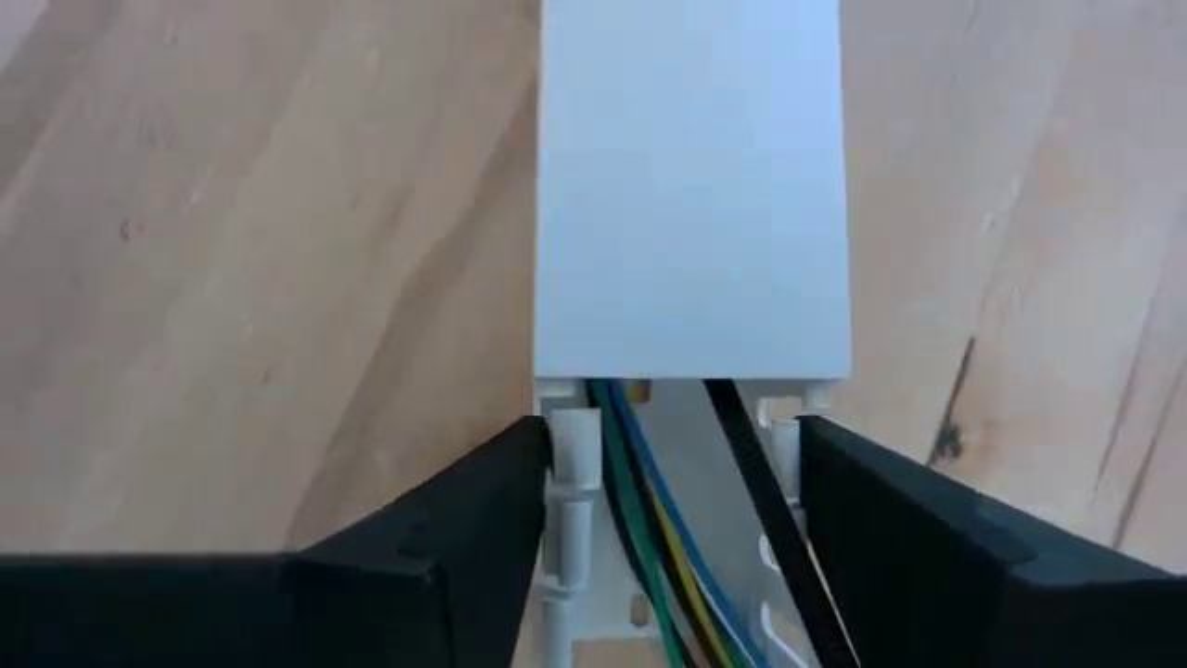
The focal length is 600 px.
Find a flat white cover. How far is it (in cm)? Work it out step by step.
Location: (690, 186)
Opposite edges: (538, 191), (844, 191)
Size in pixels = 844 - 538 = 306 px
True size ≈ 5.0 cm
Distance from the camera = focal length × true size / size in pixels = 600 × 5.0 / 306 = 9.8 cm
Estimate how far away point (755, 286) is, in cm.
9.5
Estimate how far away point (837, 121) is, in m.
0.099
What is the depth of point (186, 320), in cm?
13.1
